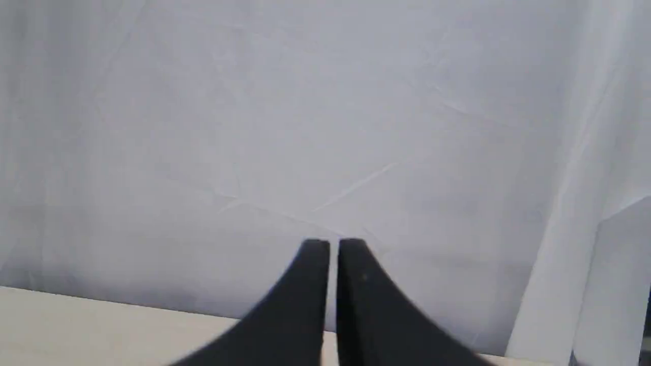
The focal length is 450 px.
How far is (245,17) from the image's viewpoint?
64.5 cm

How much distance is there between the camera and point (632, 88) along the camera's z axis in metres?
0.581

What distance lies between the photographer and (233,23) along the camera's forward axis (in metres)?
0.648

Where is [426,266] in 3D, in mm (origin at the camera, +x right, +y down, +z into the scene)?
(155, 145, 702)

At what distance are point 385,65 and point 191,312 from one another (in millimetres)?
503

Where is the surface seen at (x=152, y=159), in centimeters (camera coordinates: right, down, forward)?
(-26.8, -1.9, 70.5)

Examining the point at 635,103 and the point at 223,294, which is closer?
the point at 635,103

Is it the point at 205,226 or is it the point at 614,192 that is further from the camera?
the point at 205,226

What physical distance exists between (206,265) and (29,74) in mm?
397

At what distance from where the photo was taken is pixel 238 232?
2.364ft

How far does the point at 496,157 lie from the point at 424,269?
20.0 centimetres

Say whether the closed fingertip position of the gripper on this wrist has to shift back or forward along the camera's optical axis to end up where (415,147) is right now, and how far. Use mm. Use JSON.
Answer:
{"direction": "forward", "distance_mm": 540}

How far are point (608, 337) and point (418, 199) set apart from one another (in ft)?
1.104

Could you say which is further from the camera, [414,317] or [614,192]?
[614,192]

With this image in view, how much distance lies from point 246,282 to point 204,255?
0.080 meters

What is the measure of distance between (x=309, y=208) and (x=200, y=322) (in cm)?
23.9

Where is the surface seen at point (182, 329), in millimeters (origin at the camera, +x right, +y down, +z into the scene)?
(-209, 230, 668)

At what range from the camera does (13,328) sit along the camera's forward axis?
24.40 inches

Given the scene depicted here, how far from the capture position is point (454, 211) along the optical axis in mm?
677

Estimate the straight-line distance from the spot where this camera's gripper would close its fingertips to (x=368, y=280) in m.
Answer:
0.030

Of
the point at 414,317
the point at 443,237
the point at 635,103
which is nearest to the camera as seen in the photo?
the point at 414,317

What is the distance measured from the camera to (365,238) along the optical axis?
0.701 metres

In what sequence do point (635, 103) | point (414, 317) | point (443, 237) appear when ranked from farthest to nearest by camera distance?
point (443, 237), point (635, 103), point (414, 317)

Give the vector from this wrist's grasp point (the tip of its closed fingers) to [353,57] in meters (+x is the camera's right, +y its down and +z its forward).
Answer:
(0.037, -0.189, 0.522)

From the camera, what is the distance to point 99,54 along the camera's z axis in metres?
0.677

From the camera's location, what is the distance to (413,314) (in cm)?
8.0

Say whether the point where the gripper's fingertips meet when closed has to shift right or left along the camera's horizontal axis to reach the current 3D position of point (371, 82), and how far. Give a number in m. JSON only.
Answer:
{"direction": "right", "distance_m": 0.062}
